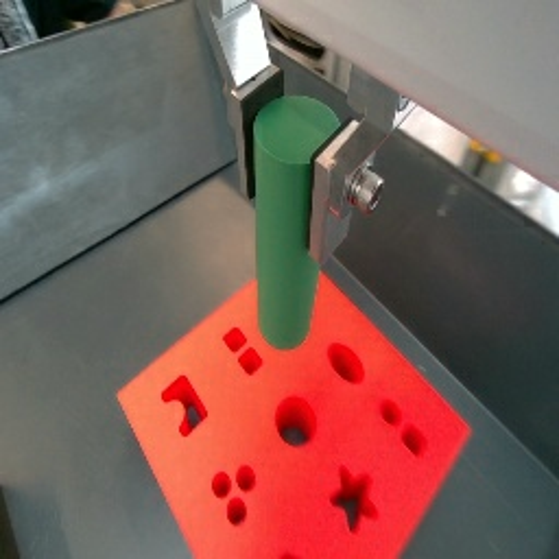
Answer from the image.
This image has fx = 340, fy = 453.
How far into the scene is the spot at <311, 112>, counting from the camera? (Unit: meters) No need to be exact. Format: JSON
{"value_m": 0.13}
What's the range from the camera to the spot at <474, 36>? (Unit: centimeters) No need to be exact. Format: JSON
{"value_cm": 6}
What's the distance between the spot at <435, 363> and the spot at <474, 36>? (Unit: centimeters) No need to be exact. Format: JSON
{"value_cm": 38}
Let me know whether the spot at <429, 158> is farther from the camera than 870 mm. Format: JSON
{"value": false}
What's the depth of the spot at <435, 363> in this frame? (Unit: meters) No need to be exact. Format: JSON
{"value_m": 0.39}
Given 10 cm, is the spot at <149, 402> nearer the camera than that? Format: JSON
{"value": false}
